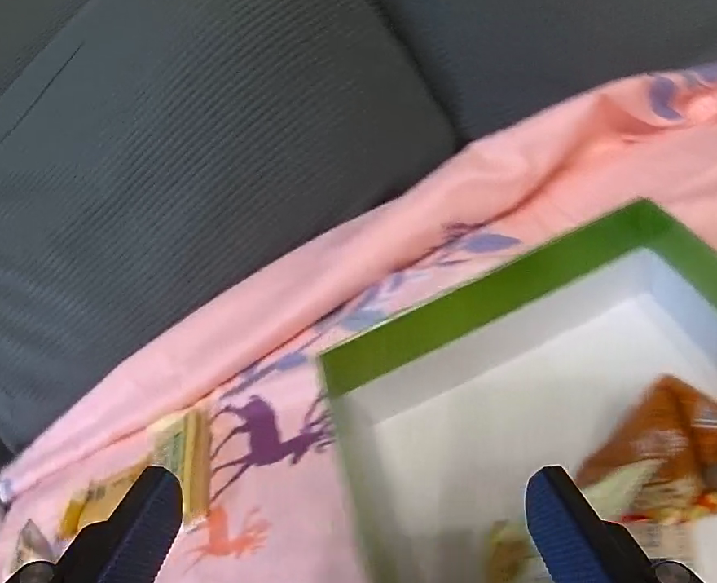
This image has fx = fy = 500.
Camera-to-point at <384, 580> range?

183 mm or so.

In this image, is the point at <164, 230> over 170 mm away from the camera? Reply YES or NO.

YES

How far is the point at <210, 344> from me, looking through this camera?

Looks like 408 mm.

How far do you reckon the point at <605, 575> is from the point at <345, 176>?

Close to 393 mm.

